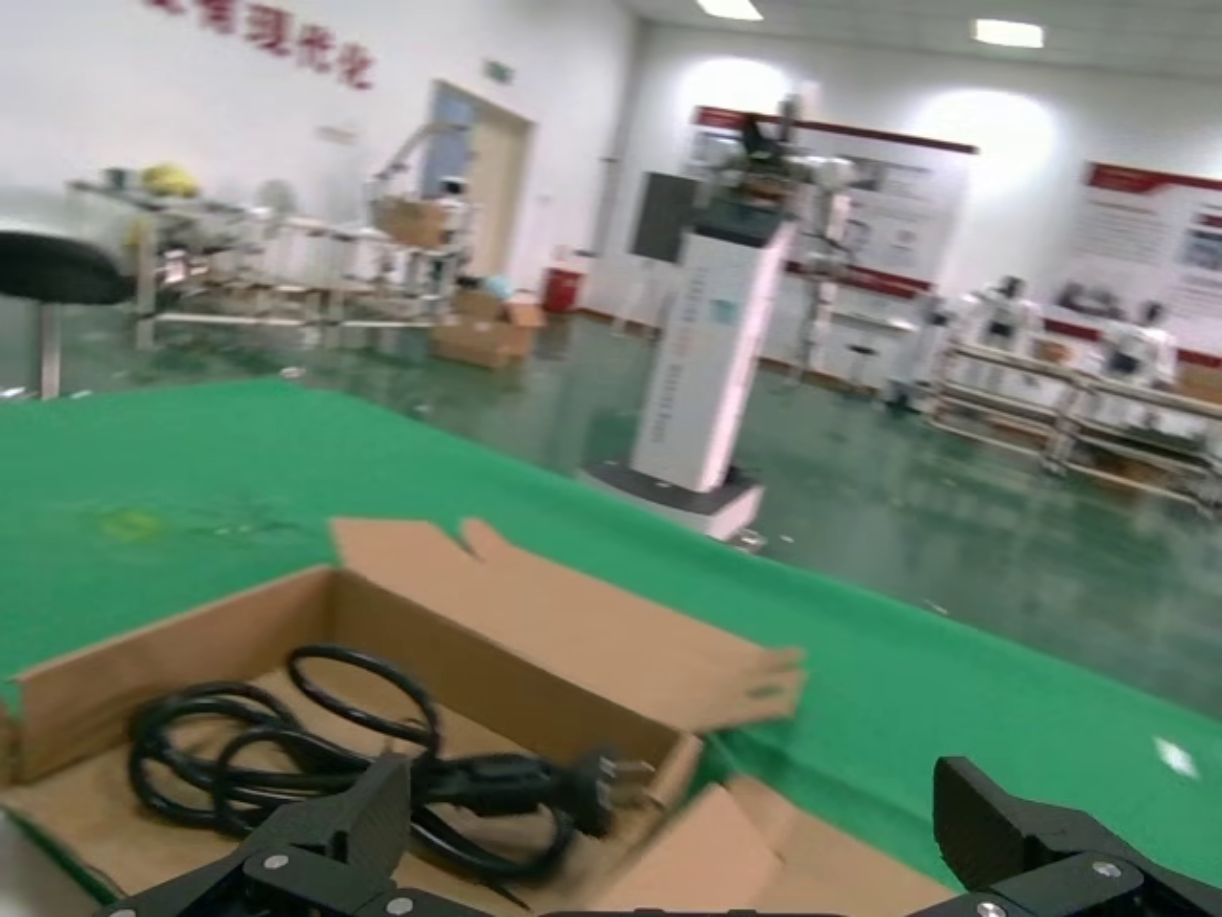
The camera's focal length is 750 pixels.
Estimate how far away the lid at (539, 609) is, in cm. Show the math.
True span ≈ 31.4 cm
Opposite edges: (333, 526), (792, 711)
Span in pixels = √((792 − 333)² + (711 − 526)²) = 495 px
Distance from the camera = focal length × true span ÷ span in pixels = 750 × 31.4 ÷ 495 = 47.6 cm
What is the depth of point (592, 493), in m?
0.84
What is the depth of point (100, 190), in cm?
397.8
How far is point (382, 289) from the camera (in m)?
5.60
